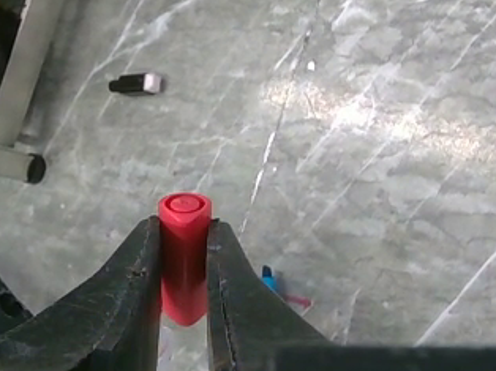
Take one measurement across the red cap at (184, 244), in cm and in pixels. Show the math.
Real size: about 3.2 cm
Edges: (184, 193), (184, 326)
Size in pixels = 326 - 193 = 133 px
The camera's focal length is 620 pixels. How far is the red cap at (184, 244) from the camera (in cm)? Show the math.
Depth = focal length * real size / size in pixels = 620 * 3.2 / 133 = 14.9 cm
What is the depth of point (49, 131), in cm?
47.1
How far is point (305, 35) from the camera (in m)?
0.358
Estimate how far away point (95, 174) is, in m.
0.437
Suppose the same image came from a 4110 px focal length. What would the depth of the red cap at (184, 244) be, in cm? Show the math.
Depth = focal length * real size / size in pixels = 4110 * 3.2 / 133 = 98.9 cm
